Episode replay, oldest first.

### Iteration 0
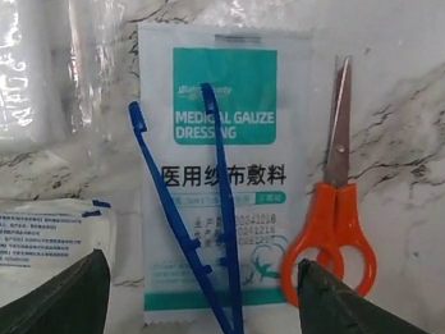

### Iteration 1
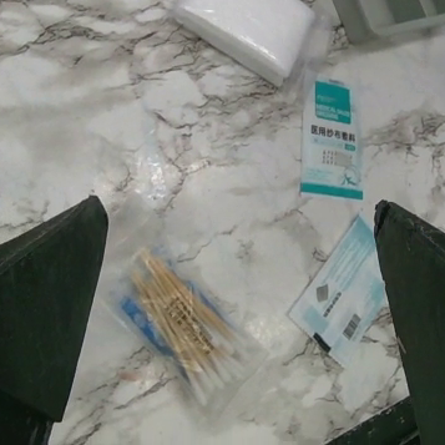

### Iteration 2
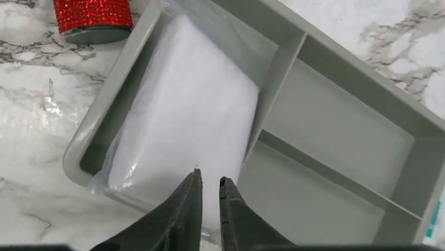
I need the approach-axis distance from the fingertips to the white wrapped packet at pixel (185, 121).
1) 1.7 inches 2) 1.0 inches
1)
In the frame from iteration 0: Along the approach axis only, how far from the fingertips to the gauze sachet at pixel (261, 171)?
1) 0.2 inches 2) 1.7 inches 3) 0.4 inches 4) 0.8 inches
2)
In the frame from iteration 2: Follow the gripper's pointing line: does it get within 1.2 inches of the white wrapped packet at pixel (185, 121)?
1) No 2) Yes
2)
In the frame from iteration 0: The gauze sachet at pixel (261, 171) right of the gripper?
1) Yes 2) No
1)
